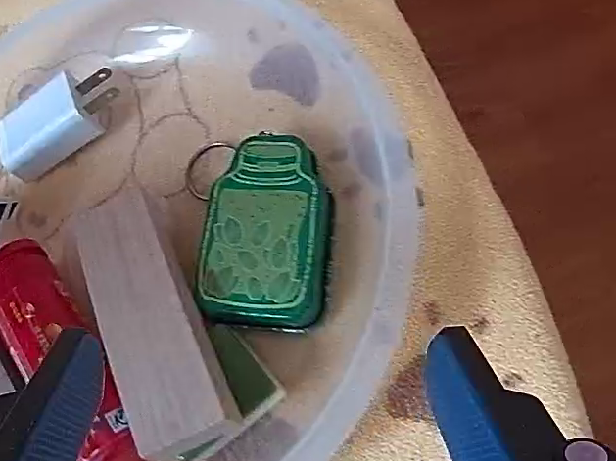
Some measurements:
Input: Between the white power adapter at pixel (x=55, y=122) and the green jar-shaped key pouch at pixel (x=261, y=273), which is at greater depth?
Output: white power adapter
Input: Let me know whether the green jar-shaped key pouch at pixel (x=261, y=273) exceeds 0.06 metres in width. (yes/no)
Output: No.
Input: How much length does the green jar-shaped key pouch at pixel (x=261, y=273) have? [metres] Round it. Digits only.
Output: 0.07
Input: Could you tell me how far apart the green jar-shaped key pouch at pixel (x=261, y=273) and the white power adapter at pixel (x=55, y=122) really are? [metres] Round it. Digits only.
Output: 0.11
